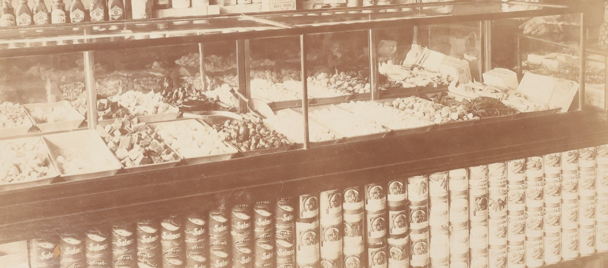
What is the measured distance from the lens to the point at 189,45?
3.00 meters

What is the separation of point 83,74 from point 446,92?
1.81m

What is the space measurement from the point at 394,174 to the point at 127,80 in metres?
1.43

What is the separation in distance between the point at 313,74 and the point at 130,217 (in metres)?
1.60

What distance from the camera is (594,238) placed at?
8.50 feet

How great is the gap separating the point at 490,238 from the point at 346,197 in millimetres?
742

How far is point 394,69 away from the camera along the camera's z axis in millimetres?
3125

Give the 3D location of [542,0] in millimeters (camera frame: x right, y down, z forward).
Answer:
(1277, -718, 2977)

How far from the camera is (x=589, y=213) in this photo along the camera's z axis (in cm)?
254

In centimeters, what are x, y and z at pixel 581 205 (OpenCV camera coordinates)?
(127, 33, 254)

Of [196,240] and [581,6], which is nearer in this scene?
[196,240]

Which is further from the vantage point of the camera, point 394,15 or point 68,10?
point 68,10

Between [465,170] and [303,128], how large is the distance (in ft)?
2.32

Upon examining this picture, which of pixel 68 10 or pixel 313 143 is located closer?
pixel 313 143

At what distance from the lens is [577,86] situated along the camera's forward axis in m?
2.46

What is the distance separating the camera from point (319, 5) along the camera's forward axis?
3.52 metres

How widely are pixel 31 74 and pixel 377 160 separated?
171 cm

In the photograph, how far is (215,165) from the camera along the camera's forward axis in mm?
1852

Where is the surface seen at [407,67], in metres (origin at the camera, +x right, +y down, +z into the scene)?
(0.58, -0.38, 3.15)

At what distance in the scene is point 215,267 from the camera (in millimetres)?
1915

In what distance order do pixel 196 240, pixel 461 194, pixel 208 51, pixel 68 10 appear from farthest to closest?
1. pixel 68 10
2. pixel 208 51
3. pixel 461 194
4. pixel 196 240

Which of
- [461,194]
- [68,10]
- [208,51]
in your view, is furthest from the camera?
[68,10]

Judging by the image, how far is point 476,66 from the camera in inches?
123
